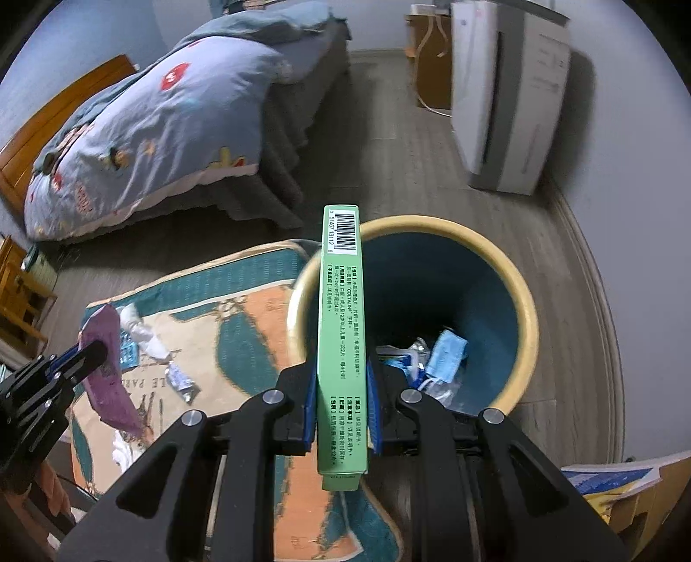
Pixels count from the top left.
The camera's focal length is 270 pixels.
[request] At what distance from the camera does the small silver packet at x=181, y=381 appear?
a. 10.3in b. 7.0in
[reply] a.
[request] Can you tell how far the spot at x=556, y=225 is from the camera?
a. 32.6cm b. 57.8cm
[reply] b.
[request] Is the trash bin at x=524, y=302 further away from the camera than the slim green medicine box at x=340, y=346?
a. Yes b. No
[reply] a.
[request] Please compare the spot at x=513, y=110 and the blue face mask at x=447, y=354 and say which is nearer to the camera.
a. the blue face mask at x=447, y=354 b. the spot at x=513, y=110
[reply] a.
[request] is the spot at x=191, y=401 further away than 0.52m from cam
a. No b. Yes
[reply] a.
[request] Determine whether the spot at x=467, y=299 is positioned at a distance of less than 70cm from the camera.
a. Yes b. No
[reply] a.
